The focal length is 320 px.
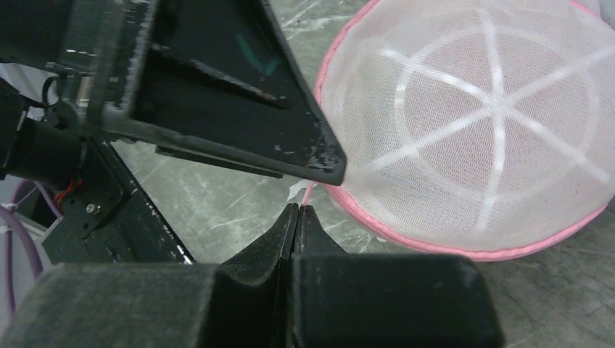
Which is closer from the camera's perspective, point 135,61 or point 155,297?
point 155,297

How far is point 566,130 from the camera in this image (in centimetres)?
14.5

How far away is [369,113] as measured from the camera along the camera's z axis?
15.2 centimetres

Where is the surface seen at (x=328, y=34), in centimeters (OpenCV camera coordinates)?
(1.6, -14.5, 32.9)

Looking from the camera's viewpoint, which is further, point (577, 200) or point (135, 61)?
point (577, 200)

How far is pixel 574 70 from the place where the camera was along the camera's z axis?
0.144 meters

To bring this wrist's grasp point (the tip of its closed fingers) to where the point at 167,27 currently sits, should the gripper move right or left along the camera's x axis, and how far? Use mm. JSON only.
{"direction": "left", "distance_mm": 37}

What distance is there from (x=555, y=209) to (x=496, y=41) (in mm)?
84

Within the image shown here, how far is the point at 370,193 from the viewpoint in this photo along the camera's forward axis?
14.9 centimetres

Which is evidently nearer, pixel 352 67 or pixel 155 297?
pixel 155 297

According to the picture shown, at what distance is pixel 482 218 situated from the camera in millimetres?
148

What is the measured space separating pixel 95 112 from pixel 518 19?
0.174 m

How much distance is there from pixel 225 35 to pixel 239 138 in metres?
0.034

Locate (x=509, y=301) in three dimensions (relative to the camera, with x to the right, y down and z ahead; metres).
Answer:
(0.137, 0.090, 0.217)

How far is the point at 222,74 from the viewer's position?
0.098m

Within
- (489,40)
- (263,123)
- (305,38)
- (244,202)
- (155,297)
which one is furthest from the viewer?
(305,38)

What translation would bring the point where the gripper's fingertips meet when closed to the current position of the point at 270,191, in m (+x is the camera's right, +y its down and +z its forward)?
(-0.035, -0.001, 0.146)

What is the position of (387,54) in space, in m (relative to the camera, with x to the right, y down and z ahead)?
(0.036, -0.058, 0.153)

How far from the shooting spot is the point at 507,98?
0.143 metres

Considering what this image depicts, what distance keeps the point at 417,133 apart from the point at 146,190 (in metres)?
0.301

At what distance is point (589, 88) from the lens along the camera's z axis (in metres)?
0.145

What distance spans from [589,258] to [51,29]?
31.5cm

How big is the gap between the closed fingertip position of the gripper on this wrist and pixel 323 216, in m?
0.126

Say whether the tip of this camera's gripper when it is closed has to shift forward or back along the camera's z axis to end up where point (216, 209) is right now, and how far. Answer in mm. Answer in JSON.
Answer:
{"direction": "forward", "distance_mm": 156}

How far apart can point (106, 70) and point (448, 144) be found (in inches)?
5.25

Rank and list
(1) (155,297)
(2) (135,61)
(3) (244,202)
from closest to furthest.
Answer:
(1) (155,297) < (2) (135,61) < (3) (244,202)

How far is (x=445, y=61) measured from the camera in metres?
0.147
